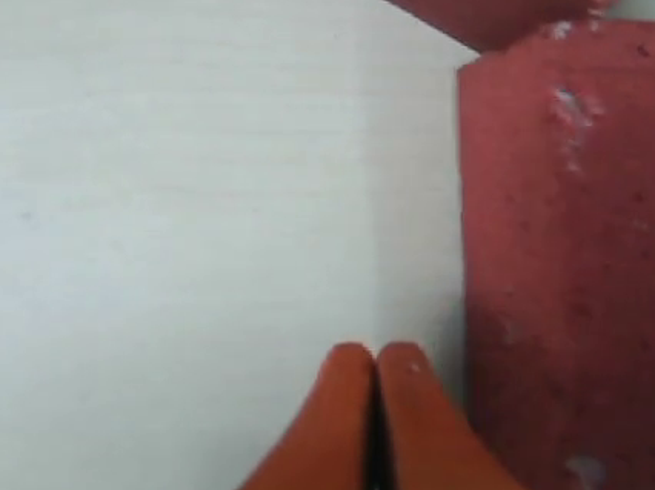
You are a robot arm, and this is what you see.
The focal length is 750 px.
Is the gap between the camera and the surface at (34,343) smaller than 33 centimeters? Yes.
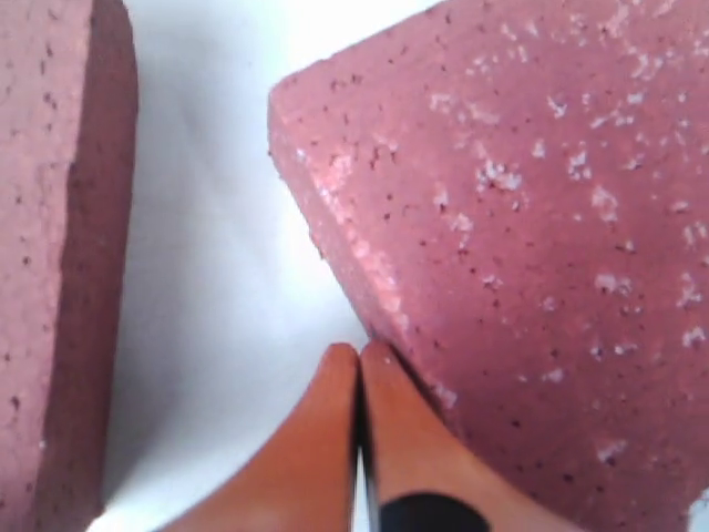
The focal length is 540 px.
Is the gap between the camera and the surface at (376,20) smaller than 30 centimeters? Yes.
